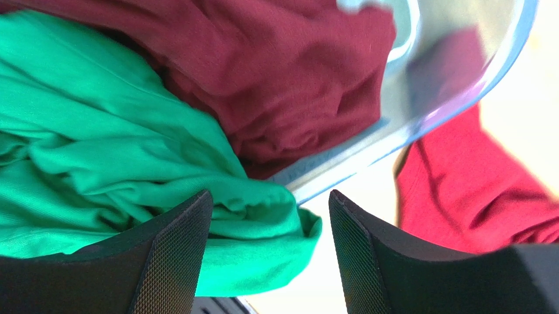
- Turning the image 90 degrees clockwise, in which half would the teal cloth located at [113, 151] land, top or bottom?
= top
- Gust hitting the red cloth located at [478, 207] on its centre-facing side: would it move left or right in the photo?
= right
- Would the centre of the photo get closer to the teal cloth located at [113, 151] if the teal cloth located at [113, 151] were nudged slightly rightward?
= yes
